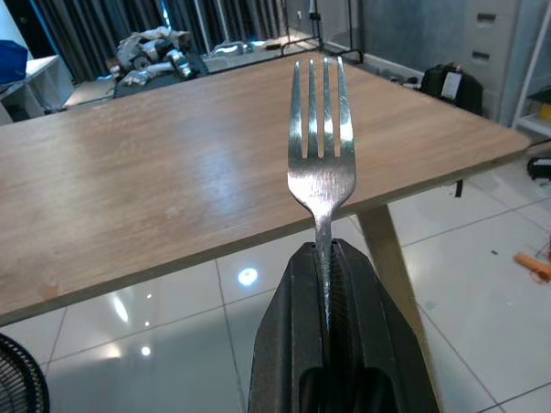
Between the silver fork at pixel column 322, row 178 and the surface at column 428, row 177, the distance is 24.9 centimetres.
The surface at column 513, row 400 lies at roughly 80.8 centimetres from the camera.
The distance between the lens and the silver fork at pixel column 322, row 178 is 12.3 centimetres.
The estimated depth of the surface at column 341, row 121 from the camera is 13.5 centimetres.
